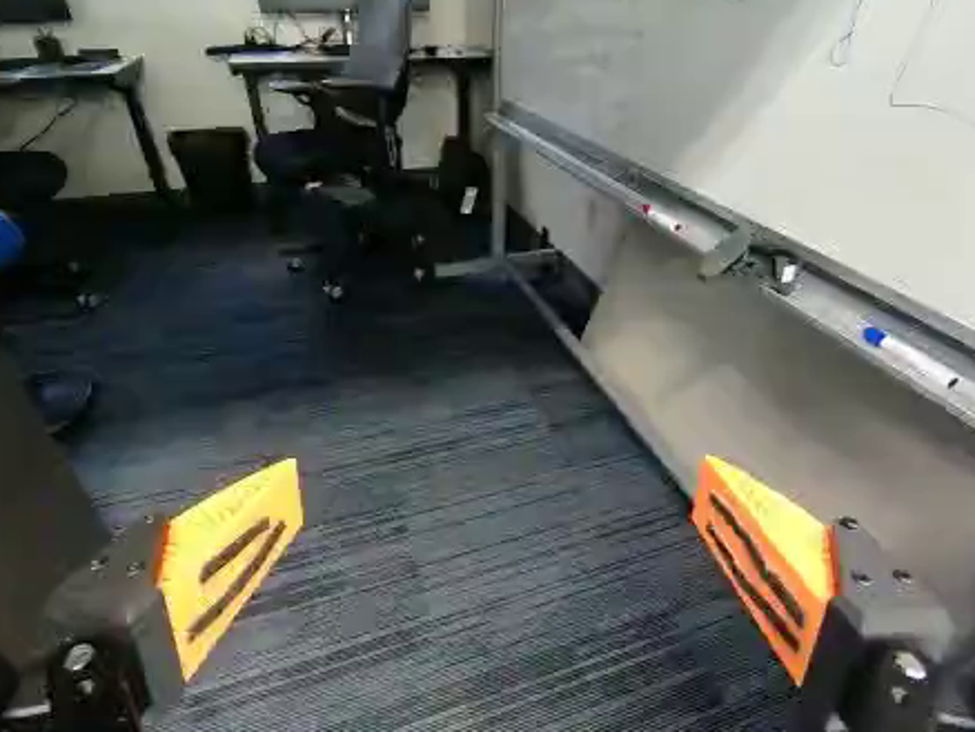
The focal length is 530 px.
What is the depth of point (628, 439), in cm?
149.9
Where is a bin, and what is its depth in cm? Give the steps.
Pixel: (212, 170)
Opposite edges: (207, 129), (215, 213)
Apparent size = √((215 − 207)² + (213 − 129)²) = 84 px
True size ≈ 42.7 cm
Depth = focal length × true size / apparent size = 530 × 42.7 / 84 = 269.4 cm
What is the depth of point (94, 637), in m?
0.10
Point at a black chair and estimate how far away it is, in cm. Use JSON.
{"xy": [381, 34], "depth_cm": 195.1}
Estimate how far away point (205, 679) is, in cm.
98.6
